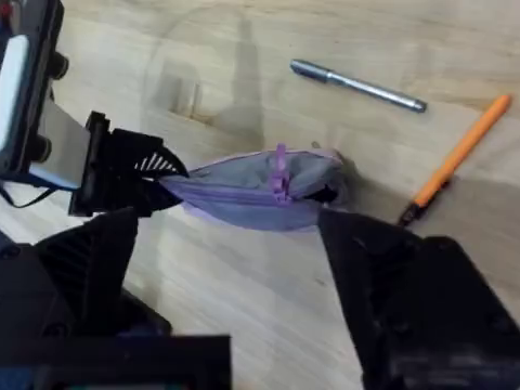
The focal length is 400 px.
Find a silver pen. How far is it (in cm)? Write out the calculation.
Location: (302, 66)
Edge pixels: (290, 63), (426, 108)
Span in the image = √((426 - 290)² + (108 - 63)²) = 143 px
Physical span ≈ 14.3 cm
Depth = focal length × physical span / span in the image = 400 × 14.3 / 143 = 40.0 cm
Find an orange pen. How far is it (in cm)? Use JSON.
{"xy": [495, 112], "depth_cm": 32.4}
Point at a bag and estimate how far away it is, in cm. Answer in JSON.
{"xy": [261, 190], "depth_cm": 35.8}
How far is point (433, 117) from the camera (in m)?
0.358
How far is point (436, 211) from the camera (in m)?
0.362
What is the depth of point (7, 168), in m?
0.256
